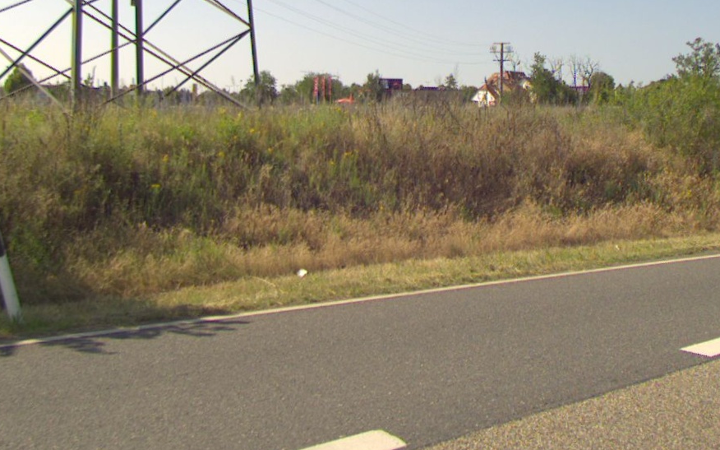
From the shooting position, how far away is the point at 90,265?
930cm

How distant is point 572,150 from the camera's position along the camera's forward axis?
632 inches

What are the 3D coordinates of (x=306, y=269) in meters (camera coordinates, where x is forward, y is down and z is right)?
(10.33, 0.52, -0.67)

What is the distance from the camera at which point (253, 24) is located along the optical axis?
25.1m

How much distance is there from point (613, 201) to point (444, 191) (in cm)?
409

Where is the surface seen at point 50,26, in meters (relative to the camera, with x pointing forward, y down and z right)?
(21.29, -5.04, -8.15)

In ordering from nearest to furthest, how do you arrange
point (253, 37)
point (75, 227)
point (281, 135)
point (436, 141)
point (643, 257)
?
point (75, 227) < point (643, 257) < point (281, 135) < point (436, 141) < point (253, 37)

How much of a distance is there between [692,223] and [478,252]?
18.9 ft

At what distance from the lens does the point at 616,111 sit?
20109 millimetres

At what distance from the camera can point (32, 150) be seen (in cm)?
1018

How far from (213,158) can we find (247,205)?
113 cm

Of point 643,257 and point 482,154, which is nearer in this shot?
point 643,257

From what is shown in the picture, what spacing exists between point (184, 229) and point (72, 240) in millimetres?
1394

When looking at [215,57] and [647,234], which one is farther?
[215,57]

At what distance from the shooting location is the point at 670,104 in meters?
19.1

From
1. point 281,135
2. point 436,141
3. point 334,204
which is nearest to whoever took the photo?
point 334,204

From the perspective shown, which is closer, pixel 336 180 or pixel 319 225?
pixel 319 225

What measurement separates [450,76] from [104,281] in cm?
1082

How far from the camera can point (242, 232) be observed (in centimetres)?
1105

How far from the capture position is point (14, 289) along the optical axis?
8.36 meters

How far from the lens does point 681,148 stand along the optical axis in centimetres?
1804

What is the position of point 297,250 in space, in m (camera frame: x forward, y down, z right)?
(10.74, 0.31, -0.81)

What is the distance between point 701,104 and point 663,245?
30.6ft
